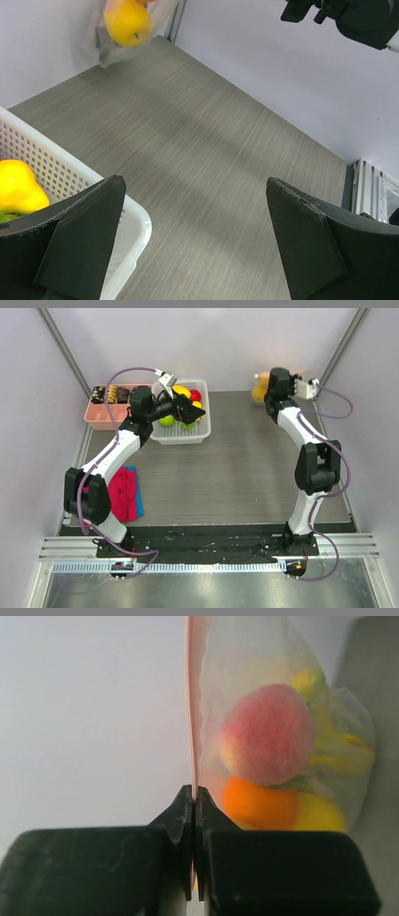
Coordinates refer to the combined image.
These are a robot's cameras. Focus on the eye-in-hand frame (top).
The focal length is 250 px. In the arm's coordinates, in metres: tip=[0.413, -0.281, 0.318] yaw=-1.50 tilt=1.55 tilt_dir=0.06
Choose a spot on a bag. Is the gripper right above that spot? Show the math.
Bag: at (125, 26)
Spot straight below the gripper: (139, 280)
Offset right in the image: about -0.100 m
Offset up in the image: about 0.375 m
Image right, in the arm's axes = (cos(yaw), sin(yaw)) = (cos(-1.50), sin(-1.50)) = (0.071, -0.997)
Image up, in the arm's axes = (-sin(yaw), cos(yaw)) = (0.997, 0.071)
Move = offset right * image right + offset up * image up = -0.100 * (0.071, -0.997) + 0.375 * (0.997, 0.071) = (0.367, 0.126) m
Goal = tip + move = (0.413, -0.281) + (0.367, 0.126) = (0.780, -0.155) m
Distance to move = sqrt(0.367^2 + 0.126^2) = 0.388 m
Lined up (within 0.02 m)? 0.388 >= 0.02, so no
